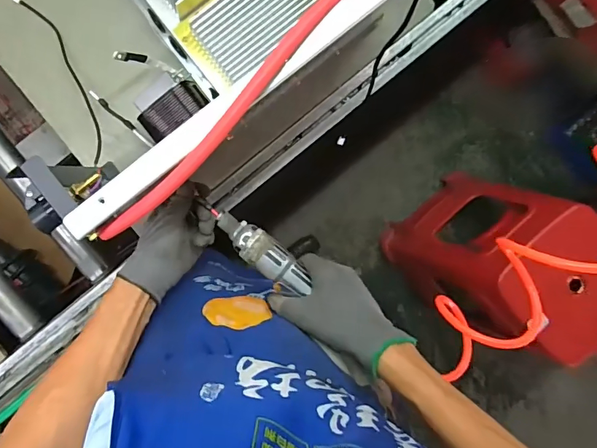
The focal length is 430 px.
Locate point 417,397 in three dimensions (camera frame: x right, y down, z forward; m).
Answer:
(0.104, 0.158, 0.441)

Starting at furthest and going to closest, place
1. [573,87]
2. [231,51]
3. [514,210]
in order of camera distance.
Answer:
[573,87]
[514,210]
[231,51]

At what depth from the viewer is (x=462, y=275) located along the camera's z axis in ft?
3.96

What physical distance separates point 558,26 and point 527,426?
4.375 ft

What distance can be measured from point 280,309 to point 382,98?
1.03 meters

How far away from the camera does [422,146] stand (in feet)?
4.85

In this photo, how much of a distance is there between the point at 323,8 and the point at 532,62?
1.37 metres

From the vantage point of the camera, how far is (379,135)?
1417 millimetres

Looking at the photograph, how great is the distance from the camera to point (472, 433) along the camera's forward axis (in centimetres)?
42.0

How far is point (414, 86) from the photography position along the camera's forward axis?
1372 mm

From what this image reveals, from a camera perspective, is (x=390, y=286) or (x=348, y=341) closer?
(x=348, y=341)

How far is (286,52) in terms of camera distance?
0.37 m

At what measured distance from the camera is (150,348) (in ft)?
1.46

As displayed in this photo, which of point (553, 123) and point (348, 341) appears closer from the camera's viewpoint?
point (348, 341)

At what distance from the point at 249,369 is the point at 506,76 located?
151.0cm

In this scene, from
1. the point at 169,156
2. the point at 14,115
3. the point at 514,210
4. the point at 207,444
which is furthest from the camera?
the point at 514,210

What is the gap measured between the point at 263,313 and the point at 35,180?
281 millimetres

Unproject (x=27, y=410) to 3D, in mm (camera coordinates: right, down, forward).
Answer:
(-243, 166, 363)

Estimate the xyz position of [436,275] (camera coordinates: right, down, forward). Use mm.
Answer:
(368, 133, 1297)

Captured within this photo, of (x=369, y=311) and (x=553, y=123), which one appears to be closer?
(x=369, y=311)

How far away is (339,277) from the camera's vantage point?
19.88 inches

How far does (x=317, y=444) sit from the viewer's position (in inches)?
12.27

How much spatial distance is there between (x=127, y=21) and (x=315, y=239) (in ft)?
3.26
